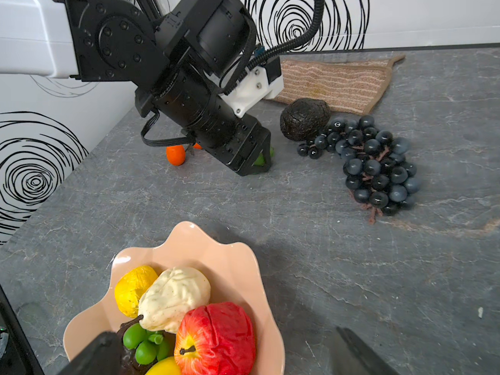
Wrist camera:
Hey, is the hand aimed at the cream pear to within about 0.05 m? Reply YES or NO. NO
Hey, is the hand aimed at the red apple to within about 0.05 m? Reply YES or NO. NO
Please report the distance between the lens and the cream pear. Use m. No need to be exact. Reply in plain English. The z-distance from the camera to the cream pear is 0.26 m.
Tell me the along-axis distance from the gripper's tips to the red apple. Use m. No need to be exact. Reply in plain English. Looking down the gripper's axis, the fingertips are behind the red apple by 0.08 m.
